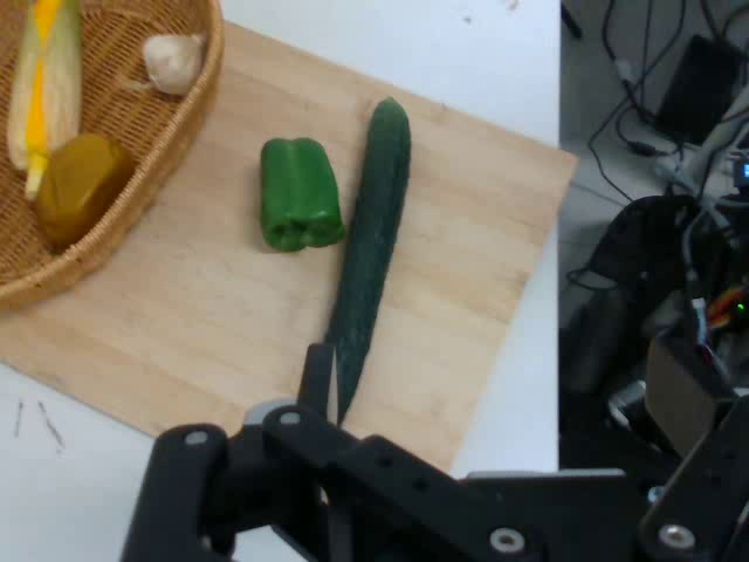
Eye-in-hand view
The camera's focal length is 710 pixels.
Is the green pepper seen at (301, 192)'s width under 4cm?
No.

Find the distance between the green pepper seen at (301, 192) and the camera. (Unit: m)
Around 0.531m.

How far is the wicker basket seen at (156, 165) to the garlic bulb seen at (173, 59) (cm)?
Around 10.9cm.

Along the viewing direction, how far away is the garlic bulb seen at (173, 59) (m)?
Around 0.584m.

